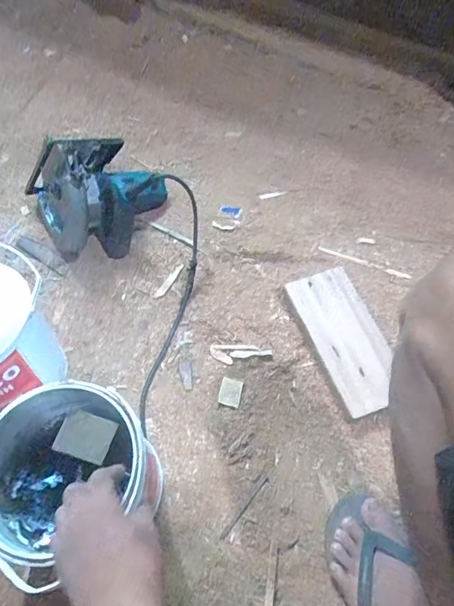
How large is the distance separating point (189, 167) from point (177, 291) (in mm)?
376

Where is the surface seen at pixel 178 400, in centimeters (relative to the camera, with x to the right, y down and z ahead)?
(-7.6, 15.5, 70.3)

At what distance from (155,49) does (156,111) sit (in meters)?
0.29

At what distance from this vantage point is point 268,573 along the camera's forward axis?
58.0 centimetres

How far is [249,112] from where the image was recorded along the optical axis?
44.18 inches

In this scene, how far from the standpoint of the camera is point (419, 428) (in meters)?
0.34

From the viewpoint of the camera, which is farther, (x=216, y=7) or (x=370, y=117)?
(x=216, y=7)

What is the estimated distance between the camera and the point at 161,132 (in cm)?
113.4

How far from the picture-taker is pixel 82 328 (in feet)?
2.62

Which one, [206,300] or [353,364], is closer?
[353,364]

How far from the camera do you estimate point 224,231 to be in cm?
85.7

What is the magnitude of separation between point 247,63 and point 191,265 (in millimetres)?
682

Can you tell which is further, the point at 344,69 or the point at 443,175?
the point at 344,69

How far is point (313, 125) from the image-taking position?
3.386 feet

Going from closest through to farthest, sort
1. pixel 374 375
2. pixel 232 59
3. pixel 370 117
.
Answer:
pixel 374 375, pixel 370 117, pixel 232 59

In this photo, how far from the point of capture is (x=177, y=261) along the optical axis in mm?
831

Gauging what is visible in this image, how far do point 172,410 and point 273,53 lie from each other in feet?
3.28

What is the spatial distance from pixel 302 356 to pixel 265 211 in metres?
0.33

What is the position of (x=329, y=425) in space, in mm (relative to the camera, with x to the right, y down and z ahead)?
(160, 190, 686)

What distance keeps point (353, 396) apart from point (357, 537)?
0.19 m

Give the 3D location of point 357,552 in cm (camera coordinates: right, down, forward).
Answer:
(17.1, 32.7, 57.8)

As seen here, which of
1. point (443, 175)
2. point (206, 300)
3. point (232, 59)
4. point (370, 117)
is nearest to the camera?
point (206, 300)

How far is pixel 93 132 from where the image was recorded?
1.14 meters
